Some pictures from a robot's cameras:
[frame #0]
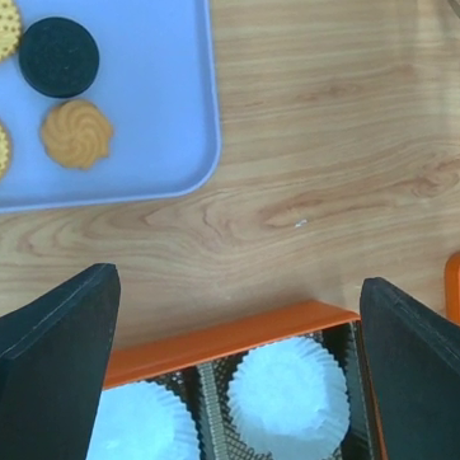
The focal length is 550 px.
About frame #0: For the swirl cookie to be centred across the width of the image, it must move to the right.
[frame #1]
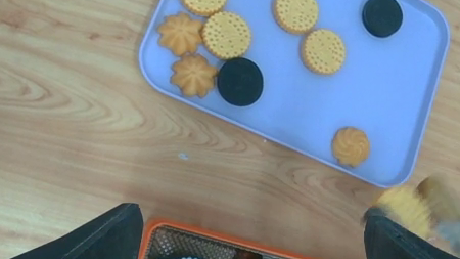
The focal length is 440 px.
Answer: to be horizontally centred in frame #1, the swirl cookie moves left.
